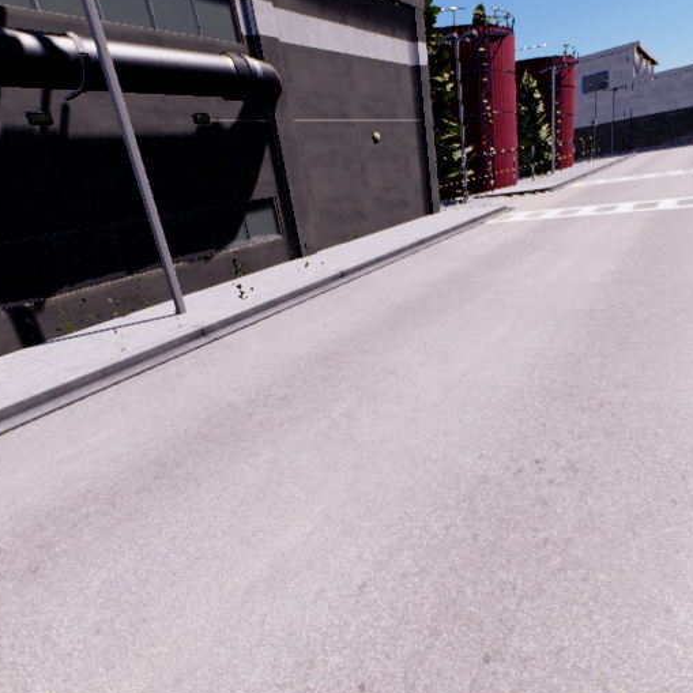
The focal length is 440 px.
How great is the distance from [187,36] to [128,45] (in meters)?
3.13

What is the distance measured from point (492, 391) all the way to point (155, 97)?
12401 mm

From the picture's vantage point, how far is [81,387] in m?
7.79

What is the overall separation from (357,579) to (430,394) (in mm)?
2847

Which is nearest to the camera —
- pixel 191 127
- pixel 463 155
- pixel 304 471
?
pixel 304 471

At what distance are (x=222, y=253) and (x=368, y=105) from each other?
1067cm

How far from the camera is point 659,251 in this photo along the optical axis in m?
10.4

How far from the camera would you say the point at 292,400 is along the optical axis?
6.11 meters

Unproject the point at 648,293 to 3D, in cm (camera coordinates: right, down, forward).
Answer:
(546, -96, 782)

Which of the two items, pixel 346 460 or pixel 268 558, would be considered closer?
pixel 268 558

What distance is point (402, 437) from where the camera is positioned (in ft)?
15.8

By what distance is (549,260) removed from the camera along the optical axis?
11295 mm

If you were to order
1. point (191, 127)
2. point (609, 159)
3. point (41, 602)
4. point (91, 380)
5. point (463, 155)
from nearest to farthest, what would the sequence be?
point (41, 602)
point (91, 380)
point (191, 127)
point (463, 155)
point (609, 159)

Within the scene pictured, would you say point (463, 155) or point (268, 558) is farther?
point (463, 155)

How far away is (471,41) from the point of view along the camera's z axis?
3246 cm

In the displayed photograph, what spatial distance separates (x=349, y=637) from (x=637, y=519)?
231 centimetres

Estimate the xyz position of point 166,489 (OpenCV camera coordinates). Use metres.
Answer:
(-1.90, 1.51, 4.64)

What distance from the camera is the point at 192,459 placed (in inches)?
201

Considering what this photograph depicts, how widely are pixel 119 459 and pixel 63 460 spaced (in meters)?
0.83

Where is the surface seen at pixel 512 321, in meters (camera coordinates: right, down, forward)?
(2.90, -0.43, 7.59)

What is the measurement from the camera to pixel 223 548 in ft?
12.2

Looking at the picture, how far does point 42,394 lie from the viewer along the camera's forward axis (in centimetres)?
734

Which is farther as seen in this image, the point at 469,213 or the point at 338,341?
the point at 469,213
